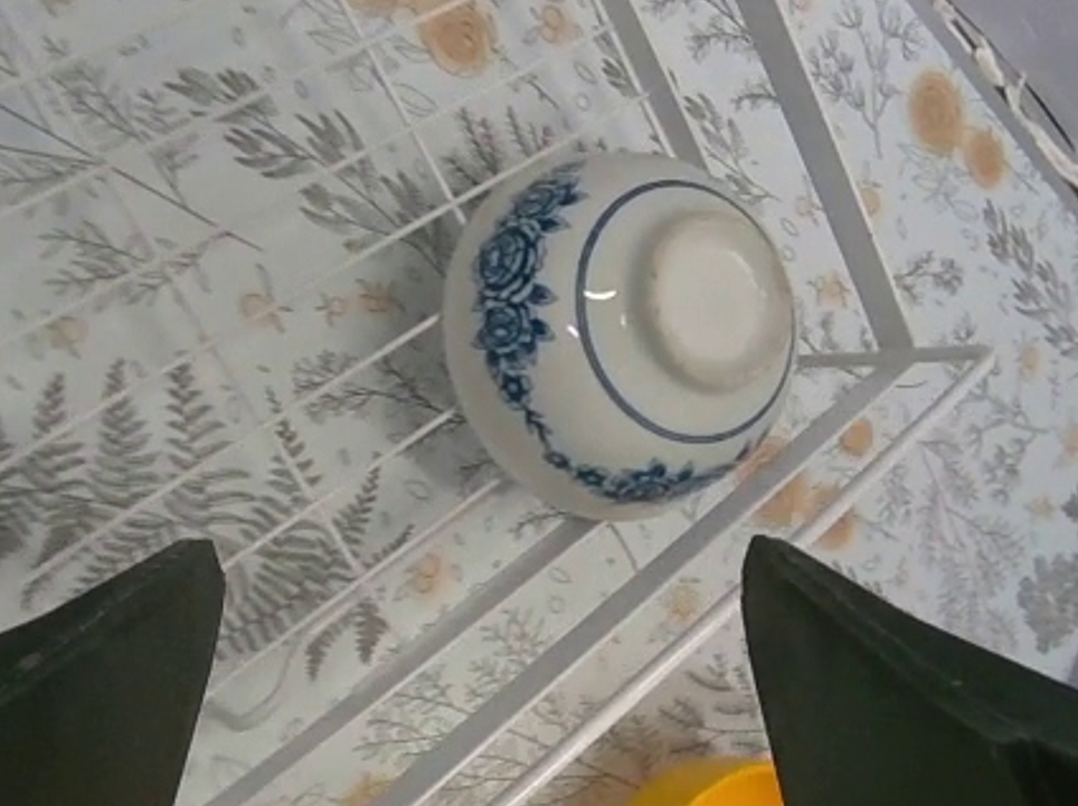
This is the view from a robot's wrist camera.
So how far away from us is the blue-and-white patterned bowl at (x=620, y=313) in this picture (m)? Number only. 0.264
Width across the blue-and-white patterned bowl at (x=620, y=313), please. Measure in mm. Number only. 97
